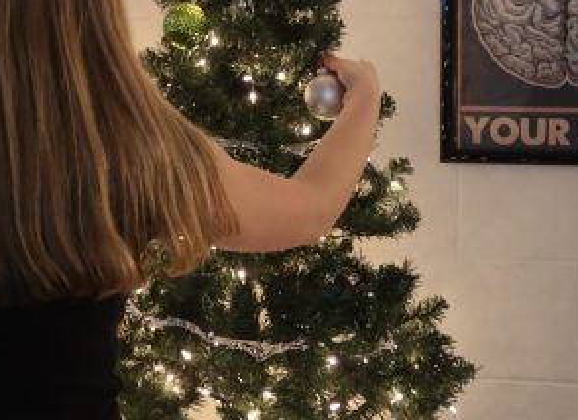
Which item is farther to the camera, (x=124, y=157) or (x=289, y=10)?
(x=289, y=10)

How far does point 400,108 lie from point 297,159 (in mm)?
633

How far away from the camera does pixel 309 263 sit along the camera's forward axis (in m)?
2.13

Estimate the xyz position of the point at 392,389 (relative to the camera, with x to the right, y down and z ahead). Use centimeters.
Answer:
(16, 28, 211)

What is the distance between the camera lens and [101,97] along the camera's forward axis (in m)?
1.32

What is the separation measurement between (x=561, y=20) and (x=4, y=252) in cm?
161

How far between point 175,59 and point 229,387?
0.53m

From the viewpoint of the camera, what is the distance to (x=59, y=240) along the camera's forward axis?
126cm

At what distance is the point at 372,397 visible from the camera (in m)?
2.10

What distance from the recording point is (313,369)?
2072 mm

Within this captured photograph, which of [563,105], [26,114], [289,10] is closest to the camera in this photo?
[26,114]

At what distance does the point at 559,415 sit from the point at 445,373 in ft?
2.11

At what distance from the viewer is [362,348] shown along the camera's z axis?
6.82 feet

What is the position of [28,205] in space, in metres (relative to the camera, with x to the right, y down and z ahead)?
(-0.25, 0.00, 1.26)

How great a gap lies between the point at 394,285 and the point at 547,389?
0.73m

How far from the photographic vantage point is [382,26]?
105 inches

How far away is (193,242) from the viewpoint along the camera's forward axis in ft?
4.60

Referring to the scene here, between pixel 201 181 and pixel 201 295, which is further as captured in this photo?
pixel 201 295

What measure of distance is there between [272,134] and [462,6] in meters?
0.73

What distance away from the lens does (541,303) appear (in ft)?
8.75

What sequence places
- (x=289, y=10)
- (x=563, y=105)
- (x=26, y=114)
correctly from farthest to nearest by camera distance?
1. (x=563, y=105)
2. (x=289, y=10)
3. (x=26, y=114)

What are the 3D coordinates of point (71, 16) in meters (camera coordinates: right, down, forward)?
(-0.22, -0.19, 1.32)

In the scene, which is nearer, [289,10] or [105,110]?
[105,110]
